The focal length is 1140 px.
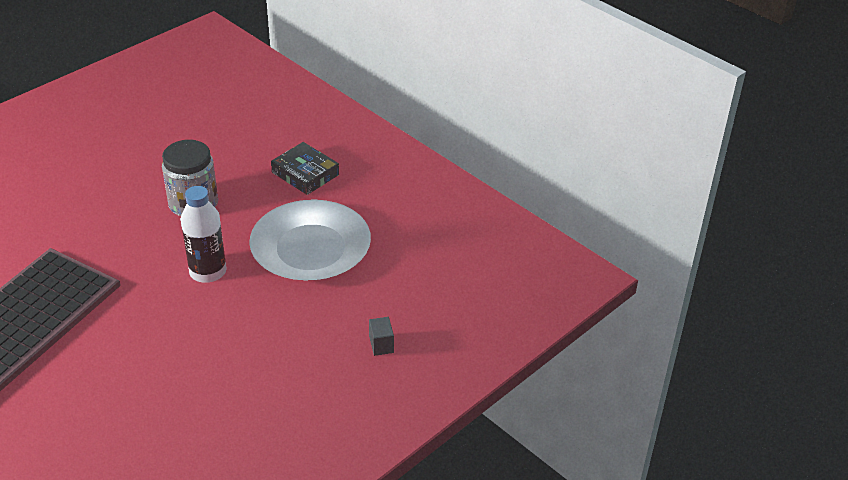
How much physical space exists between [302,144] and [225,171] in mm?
128

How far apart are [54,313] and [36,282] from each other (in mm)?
72

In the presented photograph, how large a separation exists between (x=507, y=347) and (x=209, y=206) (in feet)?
1.46

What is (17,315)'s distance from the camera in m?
1.54

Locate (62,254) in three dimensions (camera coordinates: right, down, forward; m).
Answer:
(-0.516, 0.021, 1.632)

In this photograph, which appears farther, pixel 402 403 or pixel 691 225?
pixel 691 225

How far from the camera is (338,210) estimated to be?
171.1cm

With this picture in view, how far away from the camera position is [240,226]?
1.71 meters

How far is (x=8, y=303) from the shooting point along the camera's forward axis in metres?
1.55

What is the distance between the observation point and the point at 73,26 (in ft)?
11.47

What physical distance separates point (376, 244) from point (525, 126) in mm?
355

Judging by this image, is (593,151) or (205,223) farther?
(593,151)

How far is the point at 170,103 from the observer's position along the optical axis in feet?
6.35

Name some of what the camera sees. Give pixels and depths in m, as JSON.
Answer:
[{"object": "bottle", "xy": [202, 236], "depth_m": 1.557}, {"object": "block", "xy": [381, 336], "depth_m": 1.496}]

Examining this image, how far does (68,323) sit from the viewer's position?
1.53 metres

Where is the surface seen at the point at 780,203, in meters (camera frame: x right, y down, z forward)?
(0.913, -0.093, 2.930)

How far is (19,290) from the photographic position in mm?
1572

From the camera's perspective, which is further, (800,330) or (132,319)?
(800,330)
